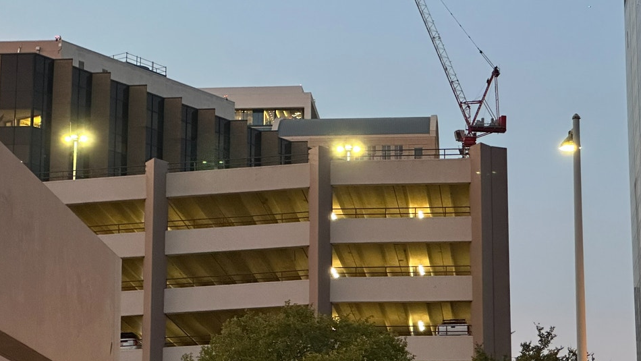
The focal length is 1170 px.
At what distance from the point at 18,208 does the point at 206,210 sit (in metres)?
70.2

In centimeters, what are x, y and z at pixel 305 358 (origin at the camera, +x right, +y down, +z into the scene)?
(-58, 676, 4465)

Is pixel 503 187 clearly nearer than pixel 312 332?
No

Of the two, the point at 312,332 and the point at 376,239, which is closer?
the point at 312,332

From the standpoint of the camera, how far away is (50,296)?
410 inches

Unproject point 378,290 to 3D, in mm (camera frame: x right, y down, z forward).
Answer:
(3457, 6601, 70698)

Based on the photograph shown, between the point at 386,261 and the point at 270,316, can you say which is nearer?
the point at 270,316

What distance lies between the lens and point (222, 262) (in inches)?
3051

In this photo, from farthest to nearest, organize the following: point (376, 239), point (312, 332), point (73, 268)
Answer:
point (376, 239) → point (312, 332) → point (73, 268)

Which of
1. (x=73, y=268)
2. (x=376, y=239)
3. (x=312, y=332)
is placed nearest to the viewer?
(x=73, y=268)

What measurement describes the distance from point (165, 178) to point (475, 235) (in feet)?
66.3

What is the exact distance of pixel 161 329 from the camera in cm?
7304

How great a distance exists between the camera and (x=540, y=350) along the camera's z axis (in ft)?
172

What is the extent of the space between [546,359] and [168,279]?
3395 centimetres

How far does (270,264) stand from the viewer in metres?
78.6

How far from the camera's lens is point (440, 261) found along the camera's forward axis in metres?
79.8

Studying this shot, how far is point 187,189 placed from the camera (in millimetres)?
75803

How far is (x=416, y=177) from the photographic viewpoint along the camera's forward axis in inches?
2873

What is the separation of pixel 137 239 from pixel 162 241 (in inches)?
73.7

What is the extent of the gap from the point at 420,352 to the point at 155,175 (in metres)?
20.3

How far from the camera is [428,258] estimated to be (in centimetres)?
7845

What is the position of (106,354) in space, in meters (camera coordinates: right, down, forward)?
(-2.33, 1.90, 12.72)

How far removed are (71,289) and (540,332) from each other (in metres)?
45.5
